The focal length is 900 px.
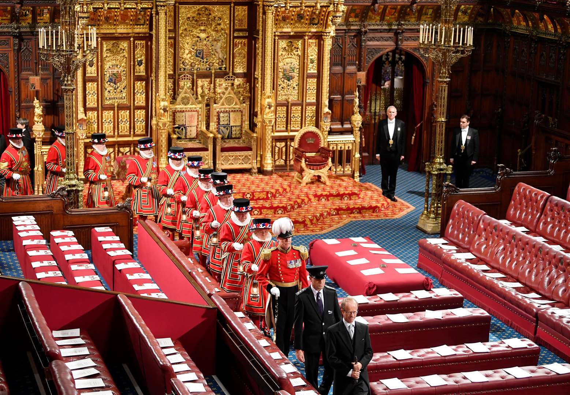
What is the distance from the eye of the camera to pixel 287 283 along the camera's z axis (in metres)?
9.01

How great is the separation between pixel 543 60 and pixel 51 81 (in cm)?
877

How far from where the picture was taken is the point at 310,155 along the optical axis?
16.3 meters

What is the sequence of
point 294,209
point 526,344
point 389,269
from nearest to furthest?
point 526,344 → point 389,269 → point 294,209

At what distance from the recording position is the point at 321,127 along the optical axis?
55.0 ft

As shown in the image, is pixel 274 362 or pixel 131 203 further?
pixel 131 203

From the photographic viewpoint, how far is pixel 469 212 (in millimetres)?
12281

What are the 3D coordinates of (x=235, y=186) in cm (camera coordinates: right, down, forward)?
(-85, -19, 1527)

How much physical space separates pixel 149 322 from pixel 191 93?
8.68m

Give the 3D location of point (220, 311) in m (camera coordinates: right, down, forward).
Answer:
(-0.60, 1.07, 8.37)

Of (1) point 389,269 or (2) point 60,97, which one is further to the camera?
(2) point 60,97

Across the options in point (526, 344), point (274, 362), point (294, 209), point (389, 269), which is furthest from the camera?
point (294, 209)

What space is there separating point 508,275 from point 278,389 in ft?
16.7

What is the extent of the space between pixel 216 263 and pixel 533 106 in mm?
8616

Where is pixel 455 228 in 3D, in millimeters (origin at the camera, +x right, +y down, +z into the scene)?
(2376, 425, 12469)

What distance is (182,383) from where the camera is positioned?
22.0 feet

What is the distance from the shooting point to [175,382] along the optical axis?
6.66m

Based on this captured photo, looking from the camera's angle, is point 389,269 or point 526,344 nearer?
point 526,344

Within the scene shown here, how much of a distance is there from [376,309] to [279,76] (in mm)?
7417

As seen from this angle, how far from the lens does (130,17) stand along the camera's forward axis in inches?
614

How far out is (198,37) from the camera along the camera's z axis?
16266mm

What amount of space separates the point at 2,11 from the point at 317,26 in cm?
553

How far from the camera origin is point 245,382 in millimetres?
7672
